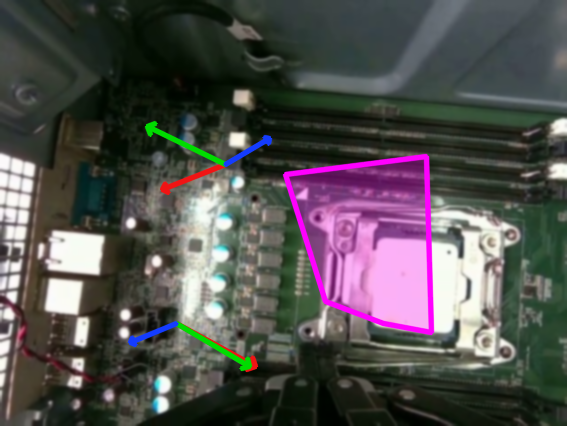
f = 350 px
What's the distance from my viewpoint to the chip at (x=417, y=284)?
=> 16.2 cm.
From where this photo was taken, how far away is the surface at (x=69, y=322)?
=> 15.6 cm.
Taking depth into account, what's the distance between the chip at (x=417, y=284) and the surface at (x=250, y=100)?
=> 11.4 cm.
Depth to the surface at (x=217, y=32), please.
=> 13.8 cm.
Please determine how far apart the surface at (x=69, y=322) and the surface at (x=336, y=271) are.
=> 12.4 cm.
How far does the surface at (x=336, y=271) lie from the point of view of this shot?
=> 16.6 cm.
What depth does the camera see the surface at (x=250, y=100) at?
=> 16.0 cm.
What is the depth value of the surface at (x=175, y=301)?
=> 17.1 cm.
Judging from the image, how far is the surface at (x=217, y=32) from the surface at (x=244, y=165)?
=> 5.5 cm.
